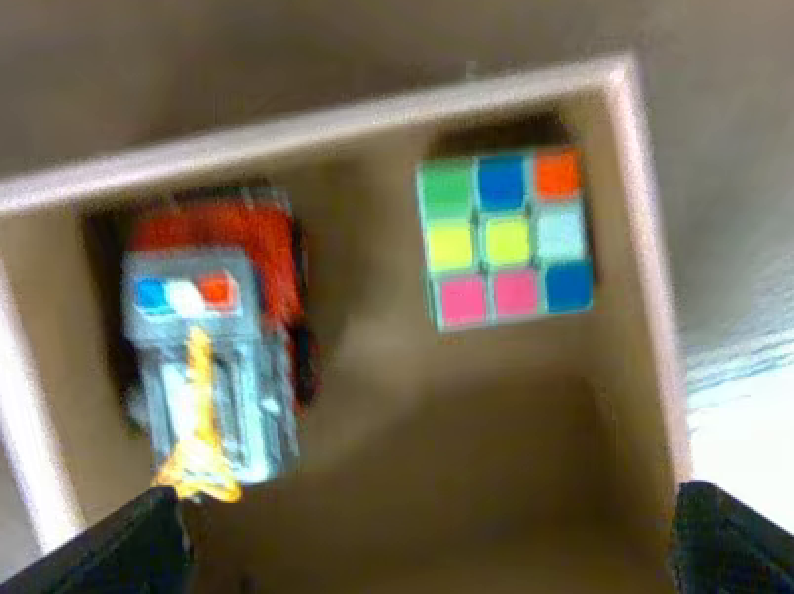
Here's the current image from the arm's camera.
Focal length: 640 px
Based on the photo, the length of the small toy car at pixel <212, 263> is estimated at 10.4 centimeters.
